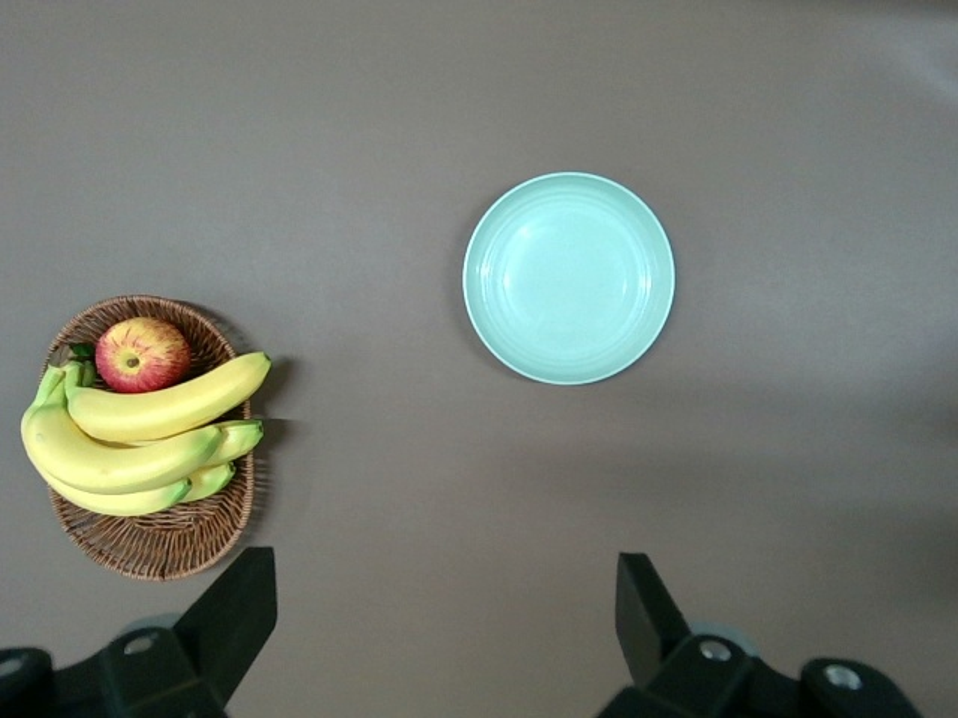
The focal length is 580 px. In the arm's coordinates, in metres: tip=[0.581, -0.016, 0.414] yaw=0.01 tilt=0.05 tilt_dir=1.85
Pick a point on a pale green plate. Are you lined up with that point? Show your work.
Pale green plate: pixel (568, 277)
Going straight down, the gripper lands at: (479, 410)
Error right in the image ≈ 0.088 m
Error up in the image ≈ 0.130 m
Image right, in the arm's axes = (cos(yaw), sin(yaw)) = (cos(0.01), sin(0.01)) = (1.000, 0.010)
Image up, in the arm's axes = (-sin(yaw), cos(yaw)) = (-0.010, 1.000)
Move = error right × image right + error up × image up = 0.088 × (1.000, 0.010) + 0.130 × (-0.010, 1.000) = (0.087, 0.131) m
New position = tip + move = (0.581, -0.016) + (0.087, 0.131) = (0.668, 0.115) m
Length of the move = √(0.087² + 0.131²) = 0.157 m
Lined up (within 0.02 m)? 0.157 ≥ 0.02, so no
